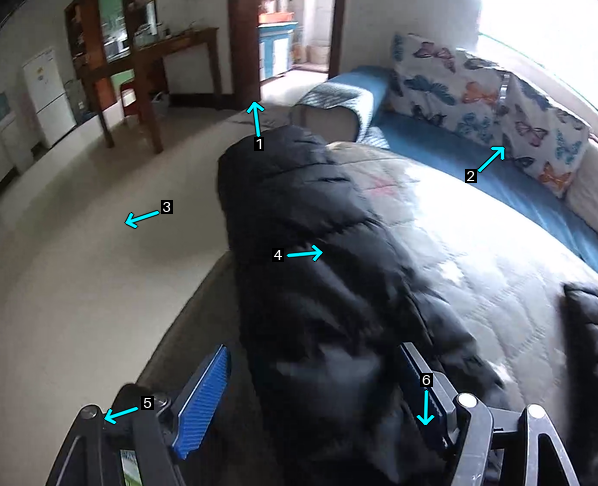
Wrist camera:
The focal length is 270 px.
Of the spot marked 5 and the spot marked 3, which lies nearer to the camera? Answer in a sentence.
Comparing the spot marked 5 with the spot marked 3, the nearer to the camera is the spot marked 5.

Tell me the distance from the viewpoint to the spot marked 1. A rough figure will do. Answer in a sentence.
The camera sees the spot marked 1 at a depth of 2.4 m.

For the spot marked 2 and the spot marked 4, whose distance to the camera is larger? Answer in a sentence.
Of the spot marked 2 and the spot marked 4, the more remote from the camera is the spot marked 2.

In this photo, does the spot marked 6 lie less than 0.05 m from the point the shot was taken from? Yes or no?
no

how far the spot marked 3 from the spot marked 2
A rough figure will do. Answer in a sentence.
As the crow flies, the spot marked 3 to the spot marked 2 is 2.2 m.

